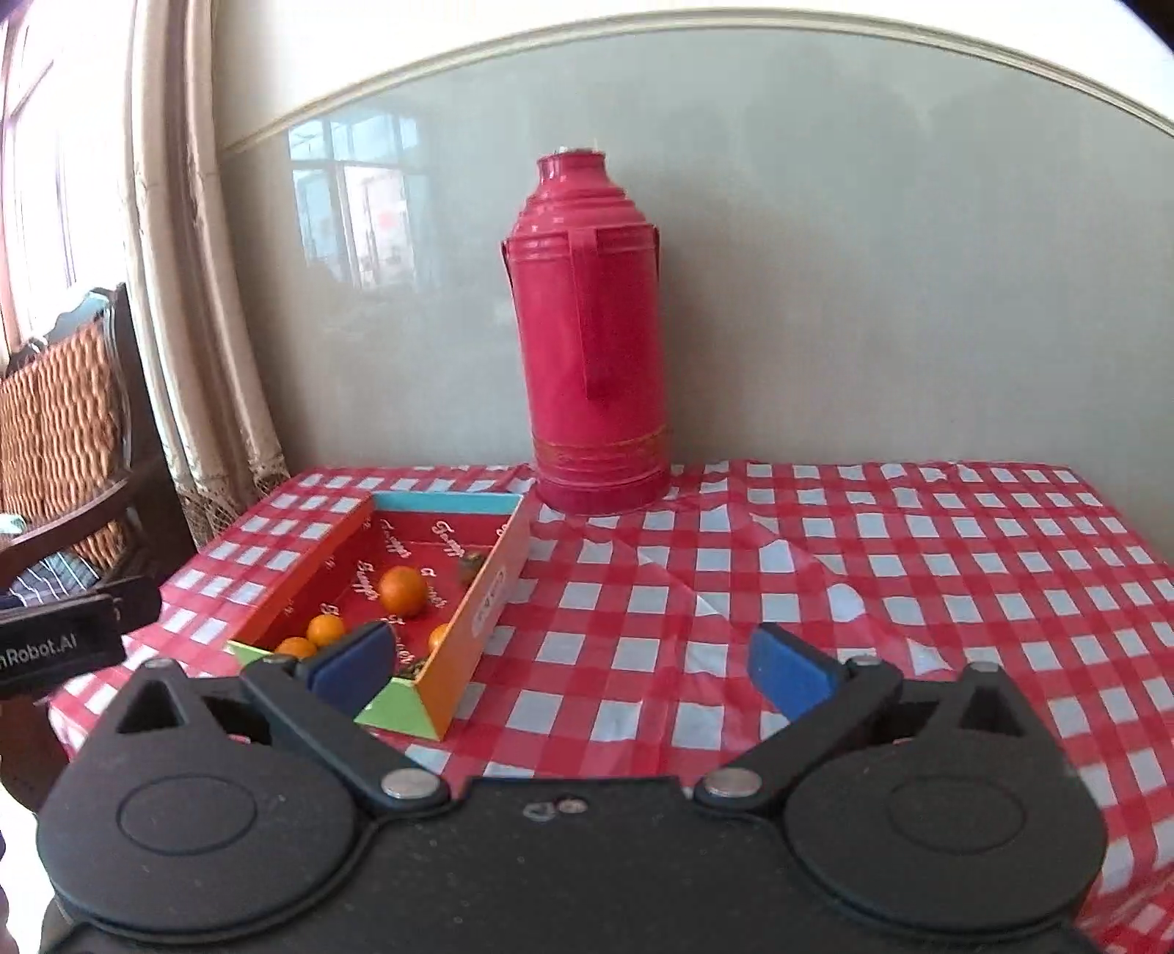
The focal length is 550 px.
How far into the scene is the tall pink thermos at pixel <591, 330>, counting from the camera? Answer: 44.2cm.
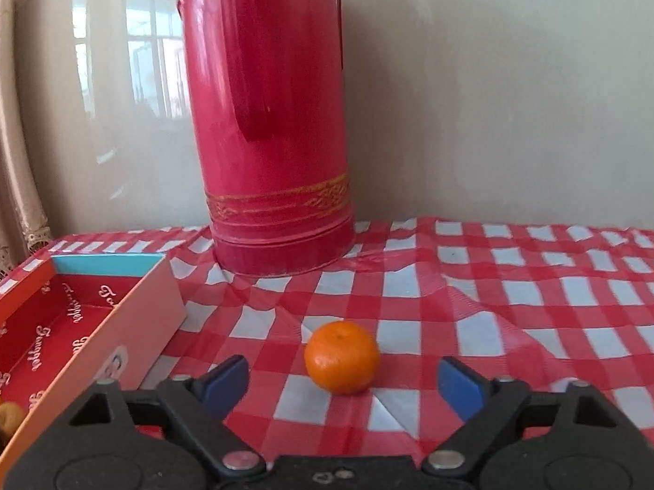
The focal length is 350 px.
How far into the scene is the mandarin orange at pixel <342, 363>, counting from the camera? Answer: 17.2cm.
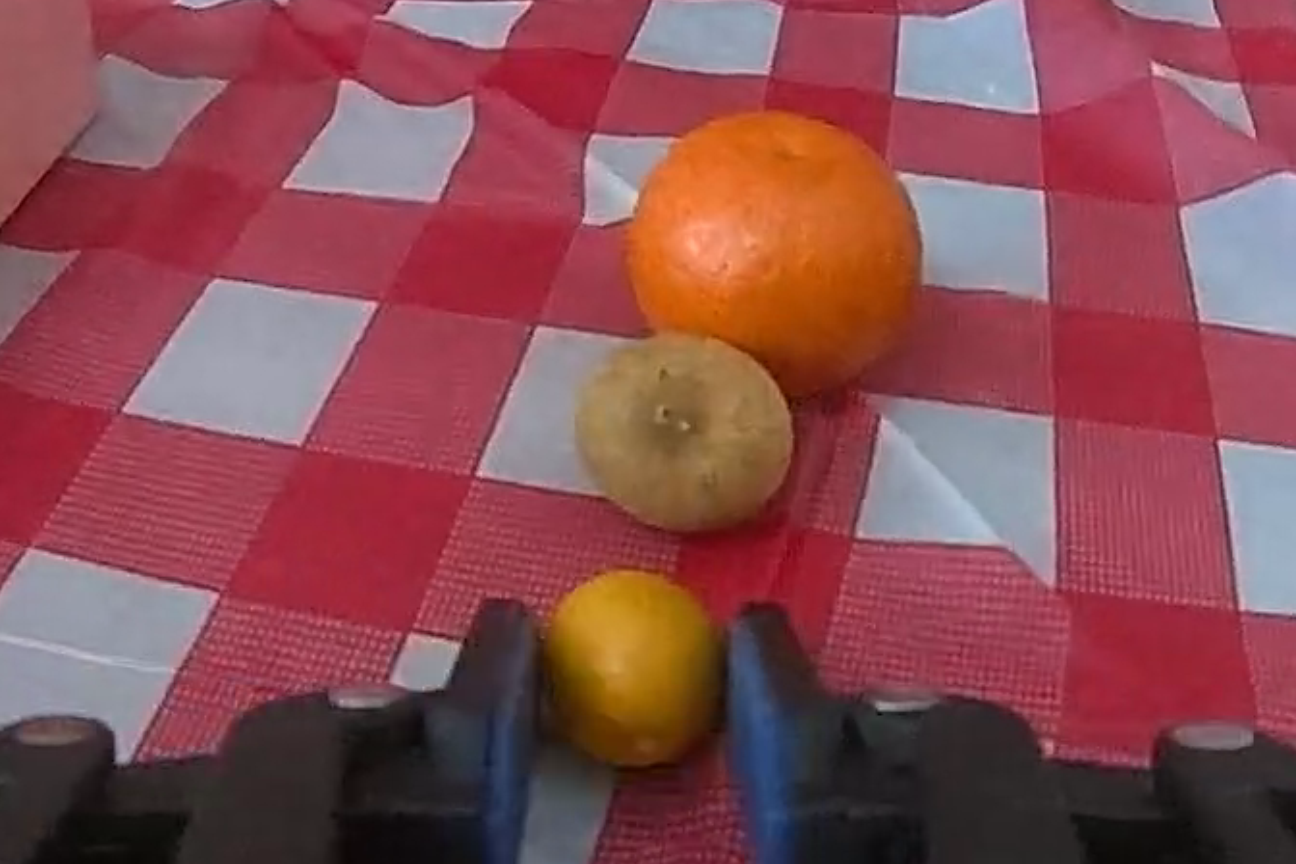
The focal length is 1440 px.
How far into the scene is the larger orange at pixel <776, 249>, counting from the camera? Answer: 18.6cm.
